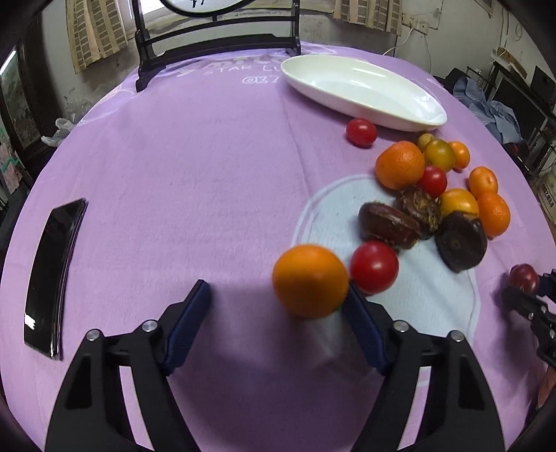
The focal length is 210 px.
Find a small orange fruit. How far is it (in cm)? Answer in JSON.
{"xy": [309, 278], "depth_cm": 9.0}
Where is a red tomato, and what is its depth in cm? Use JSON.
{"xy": [375, 266], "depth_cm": 10.2}
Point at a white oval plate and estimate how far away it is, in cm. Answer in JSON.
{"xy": [358, 88], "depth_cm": 26.3}
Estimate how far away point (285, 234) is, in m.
0.138
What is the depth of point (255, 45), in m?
0.334
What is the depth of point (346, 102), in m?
0.179
